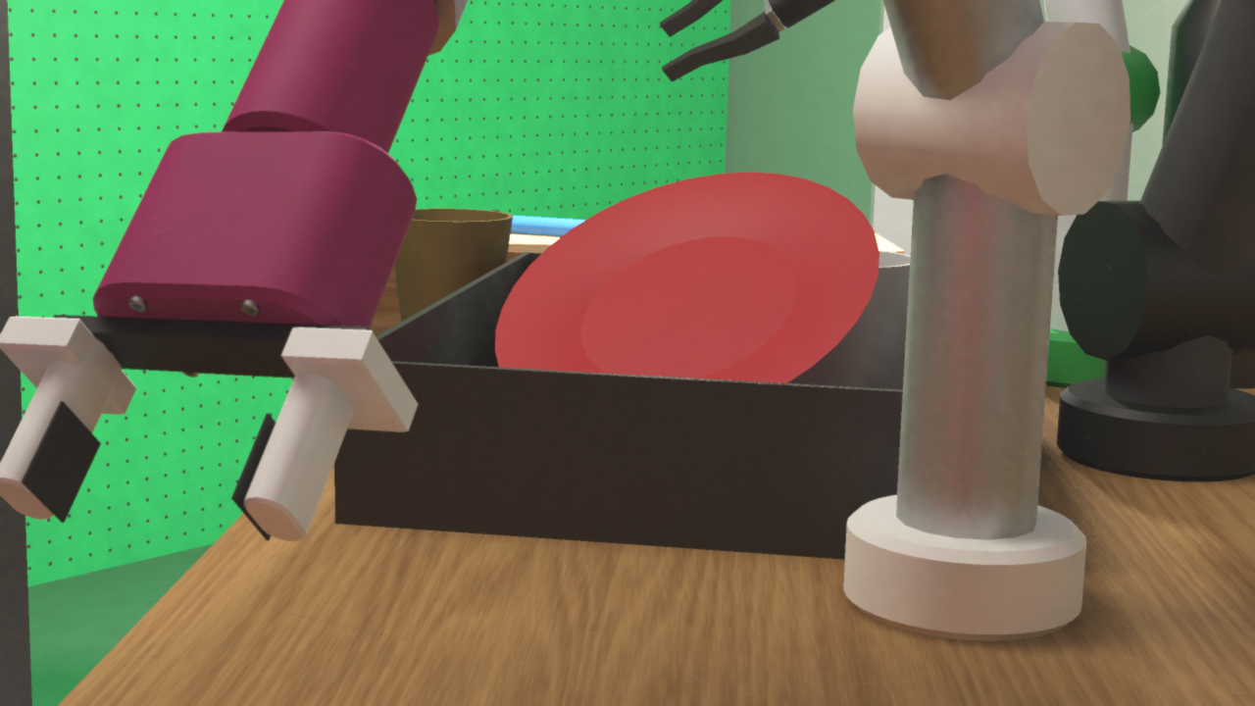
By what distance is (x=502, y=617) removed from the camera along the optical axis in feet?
2.248

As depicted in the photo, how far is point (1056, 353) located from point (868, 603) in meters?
0.510

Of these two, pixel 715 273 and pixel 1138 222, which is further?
pixel 715 273

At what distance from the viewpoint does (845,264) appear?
3.065ft

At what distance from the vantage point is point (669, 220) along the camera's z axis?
1.016m

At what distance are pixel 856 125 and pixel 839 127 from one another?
13.798ft

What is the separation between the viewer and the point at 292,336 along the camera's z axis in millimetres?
445

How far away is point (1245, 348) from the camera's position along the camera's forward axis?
0.952 meters

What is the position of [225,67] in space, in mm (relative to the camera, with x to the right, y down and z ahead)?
(-855, -607, 3807)

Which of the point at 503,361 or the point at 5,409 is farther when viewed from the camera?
the point at 5,409

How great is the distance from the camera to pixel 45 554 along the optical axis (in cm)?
365.0

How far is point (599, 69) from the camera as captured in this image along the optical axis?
4.666 metres

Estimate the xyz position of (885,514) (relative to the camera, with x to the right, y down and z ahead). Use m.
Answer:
(0.103, 0.064, 0.714)

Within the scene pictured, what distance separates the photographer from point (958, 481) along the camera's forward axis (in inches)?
26.74

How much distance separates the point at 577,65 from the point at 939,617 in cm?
402.9

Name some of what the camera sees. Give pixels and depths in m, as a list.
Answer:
- plate [697, 283]: 0.972 m

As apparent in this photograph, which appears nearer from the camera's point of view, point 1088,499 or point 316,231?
point 316,231

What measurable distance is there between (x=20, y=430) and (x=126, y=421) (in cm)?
341.1
